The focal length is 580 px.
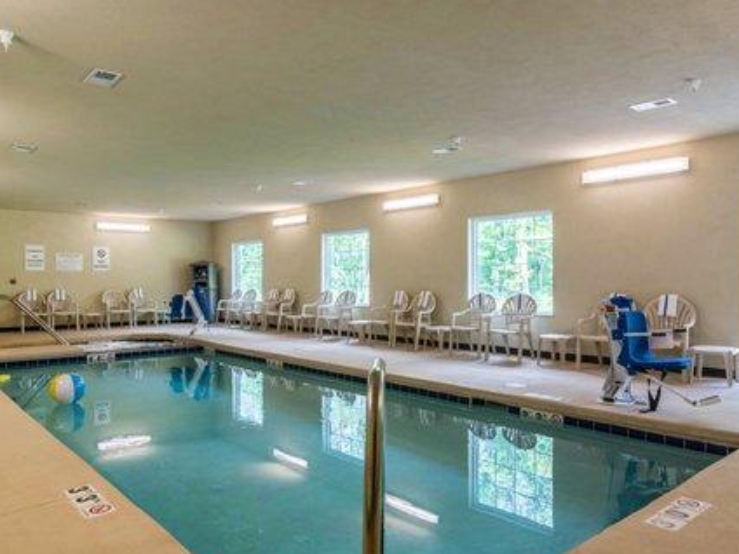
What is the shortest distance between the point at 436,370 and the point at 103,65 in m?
4.27

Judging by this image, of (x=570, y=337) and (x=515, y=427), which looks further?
(x=570, y=337)

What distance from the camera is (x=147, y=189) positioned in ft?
30.0

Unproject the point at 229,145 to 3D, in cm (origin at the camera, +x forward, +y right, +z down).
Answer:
(633, -153, -142)

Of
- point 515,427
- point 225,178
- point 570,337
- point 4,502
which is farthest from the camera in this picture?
point 225,178

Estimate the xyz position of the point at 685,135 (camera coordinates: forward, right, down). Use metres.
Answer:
(6.01, 3.19, -1.43)

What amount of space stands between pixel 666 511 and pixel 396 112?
376 cm

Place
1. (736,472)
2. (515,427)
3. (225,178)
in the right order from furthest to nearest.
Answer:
(225,178)
(515,427)
(736,472)

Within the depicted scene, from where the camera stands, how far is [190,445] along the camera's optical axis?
439cm

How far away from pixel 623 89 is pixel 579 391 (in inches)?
99.4

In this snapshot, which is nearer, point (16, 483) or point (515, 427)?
point (16, 483)

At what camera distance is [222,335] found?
1055cm

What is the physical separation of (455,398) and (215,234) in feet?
33.3

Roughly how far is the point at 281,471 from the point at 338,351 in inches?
173

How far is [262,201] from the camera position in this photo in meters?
10.7

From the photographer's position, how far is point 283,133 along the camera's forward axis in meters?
5.84

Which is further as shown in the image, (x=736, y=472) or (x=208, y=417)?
(x=208, y=417)

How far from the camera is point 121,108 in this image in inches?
195

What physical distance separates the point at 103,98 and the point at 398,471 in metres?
3.67

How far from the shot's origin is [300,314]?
36.5 feet

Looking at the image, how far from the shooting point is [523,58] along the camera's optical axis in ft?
12.9

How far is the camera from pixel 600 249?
22.9 ft

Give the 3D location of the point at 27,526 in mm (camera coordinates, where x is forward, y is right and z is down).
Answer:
(2203, -1352, 988)
